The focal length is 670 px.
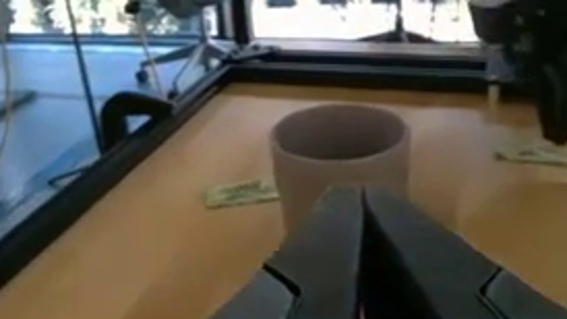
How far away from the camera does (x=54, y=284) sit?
471mm

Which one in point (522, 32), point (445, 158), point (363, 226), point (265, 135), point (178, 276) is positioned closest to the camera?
point (363, 226)

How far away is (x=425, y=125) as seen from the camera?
2.229 feet

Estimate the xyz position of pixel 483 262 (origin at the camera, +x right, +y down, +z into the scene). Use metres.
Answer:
(0.023, 0.012, 0.079)

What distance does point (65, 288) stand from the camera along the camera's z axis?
0.465 m

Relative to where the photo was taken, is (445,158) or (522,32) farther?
(445,158)

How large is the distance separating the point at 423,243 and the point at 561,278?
401 mm

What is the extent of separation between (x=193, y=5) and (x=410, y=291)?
9.169 ft

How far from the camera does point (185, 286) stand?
0.460 meters

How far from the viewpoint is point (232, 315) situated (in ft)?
0.219

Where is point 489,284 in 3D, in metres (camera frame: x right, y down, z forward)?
(0.022, 0.013, 0.073)

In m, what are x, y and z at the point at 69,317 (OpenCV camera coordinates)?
(-0.137, 0.100, 0.438)

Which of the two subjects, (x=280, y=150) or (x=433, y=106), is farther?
(x=433, y=106)

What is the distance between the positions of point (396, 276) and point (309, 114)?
38.4 centimetres

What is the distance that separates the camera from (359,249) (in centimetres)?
8.3

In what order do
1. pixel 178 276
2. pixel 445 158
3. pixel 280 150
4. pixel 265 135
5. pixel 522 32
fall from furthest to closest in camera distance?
pixel 265 135 → pixel 445 158 → pixel 522 32 → pixel 178 276 → pixel 280 150

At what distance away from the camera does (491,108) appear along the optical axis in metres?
0.707

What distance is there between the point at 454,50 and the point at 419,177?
29.6 centimetres

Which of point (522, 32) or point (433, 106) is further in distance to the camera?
point (433, 106)

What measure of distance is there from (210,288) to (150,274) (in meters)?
0.048

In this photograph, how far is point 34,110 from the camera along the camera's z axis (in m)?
3.208

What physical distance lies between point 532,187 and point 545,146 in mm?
82

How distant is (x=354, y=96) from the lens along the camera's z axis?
2.497ft
